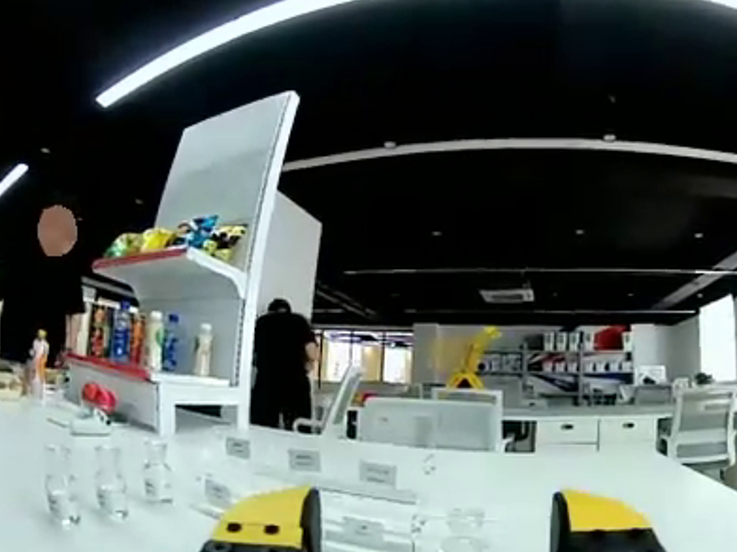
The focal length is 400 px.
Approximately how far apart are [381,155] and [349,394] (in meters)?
2.058

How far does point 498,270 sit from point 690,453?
11.272ft

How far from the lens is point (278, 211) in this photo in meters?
3.641

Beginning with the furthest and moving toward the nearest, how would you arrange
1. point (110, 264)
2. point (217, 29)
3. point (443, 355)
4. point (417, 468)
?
1. point (443, 355)
2. point (217, 29)
3. point (110, 264)
4. point (417, 468)

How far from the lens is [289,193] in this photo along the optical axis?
4136 millimetres

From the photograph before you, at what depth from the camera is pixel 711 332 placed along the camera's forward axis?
3783 mm

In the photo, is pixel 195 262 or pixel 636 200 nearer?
pixel 195 262

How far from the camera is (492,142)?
9.166 ft

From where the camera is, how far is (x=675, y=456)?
171.2cm

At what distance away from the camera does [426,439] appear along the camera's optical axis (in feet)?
4.045

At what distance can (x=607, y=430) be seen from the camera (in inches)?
77.62

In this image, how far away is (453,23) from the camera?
6.580 feet

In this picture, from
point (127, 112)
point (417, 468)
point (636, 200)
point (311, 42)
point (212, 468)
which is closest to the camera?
point (417, 468)

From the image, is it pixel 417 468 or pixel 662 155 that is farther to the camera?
pixel 662 155

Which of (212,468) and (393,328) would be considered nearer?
(212,468)

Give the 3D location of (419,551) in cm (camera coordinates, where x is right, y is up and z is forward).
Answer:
(4.9, -33.7, 40.2)

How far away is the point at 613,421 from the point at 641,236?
269.6 cm

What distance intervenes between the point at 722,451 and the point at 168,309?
310.7 cm

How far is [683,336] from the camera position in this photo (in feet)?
13.662

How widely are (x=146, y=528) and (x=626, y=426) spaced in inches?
98.31

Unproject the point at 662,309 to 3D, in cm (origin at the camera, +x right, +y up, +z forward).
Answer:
(384.8, -40.2, 421.2)

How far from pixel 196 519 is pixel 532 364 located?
4997 mm

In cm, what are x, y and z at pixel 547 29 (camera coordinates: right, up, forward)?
(97.5, 150.0, 185.9)
